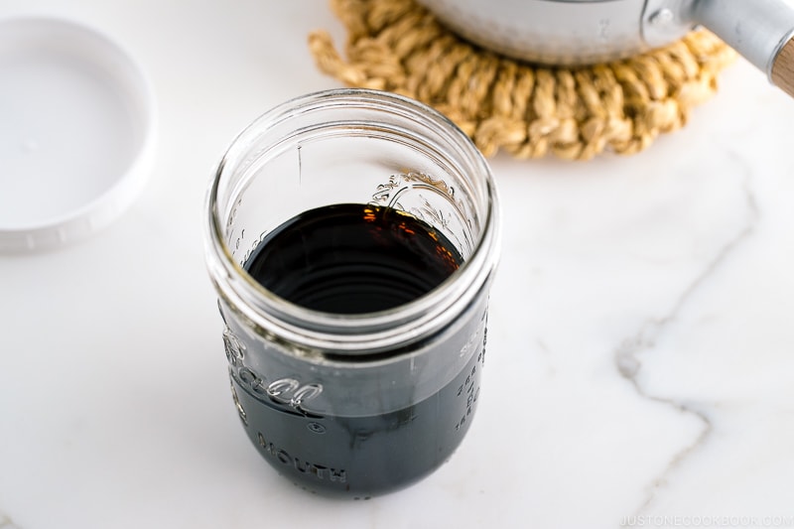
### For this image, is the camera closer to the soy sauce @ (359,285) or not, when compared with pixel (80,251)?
yes

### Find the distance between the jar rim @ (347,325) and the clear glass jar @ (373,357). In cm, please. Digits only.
1.9

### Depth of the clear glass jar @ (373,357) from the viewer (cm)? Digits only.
46.1

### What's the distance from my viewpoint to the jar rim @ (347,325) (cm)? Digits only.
44.7

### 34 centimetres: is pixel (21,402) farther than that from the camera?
yes

